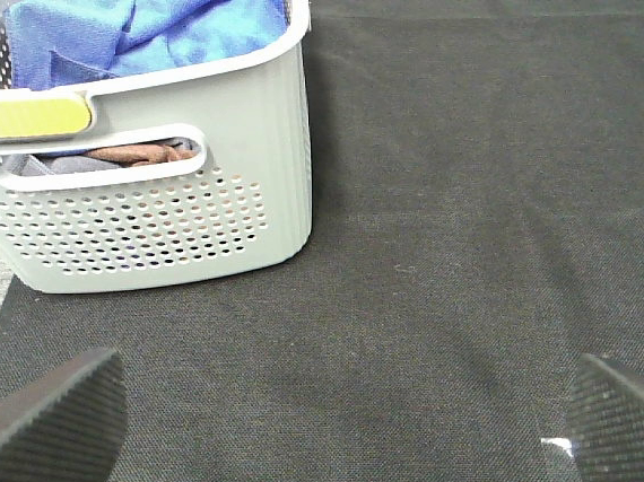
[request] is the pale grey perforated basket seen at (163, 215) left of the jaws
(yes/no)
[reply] Yes.
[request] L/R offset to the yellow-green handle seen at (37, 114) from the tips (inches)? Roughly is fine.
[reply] Left 6 inches.
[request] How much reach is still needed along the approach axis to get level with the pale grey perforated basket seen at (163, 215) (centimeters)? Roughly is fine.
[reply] 26 centimeters.
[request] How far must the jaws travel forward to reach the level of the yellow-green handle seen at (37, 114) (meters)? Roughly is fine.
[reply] 0.19 meters.
